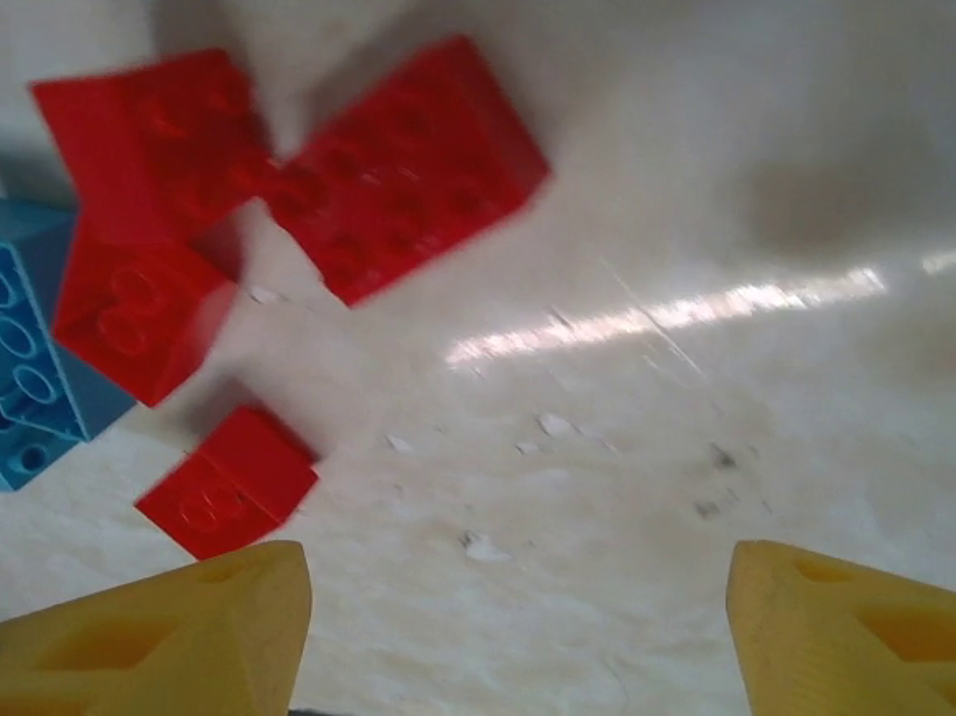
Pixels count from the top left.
Is the loose red bricks higher or lower than the gripper's aim point in the wrist camera, and by what distance? -> Up by 4.9 centimetres
What distance separates the blue brick from the camera? -> About 17.8 centimetres
In gripper-forward terms, how far away is the loose red bricks from the tips? -> About 4.7 centimetres
Would you say the blue brick is left or right of the gripper? -> Left
Left or right: which way must the jaws travel to line up with the loose red bricks? -> Left
